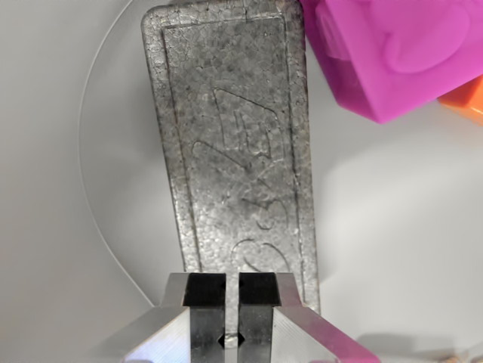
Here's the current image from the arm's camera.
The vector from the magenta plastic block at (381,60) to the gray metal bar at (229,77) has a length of 4.8 cm.
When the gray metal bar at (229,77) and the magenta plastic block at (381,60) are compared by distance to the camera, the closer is the magenta plastic block.
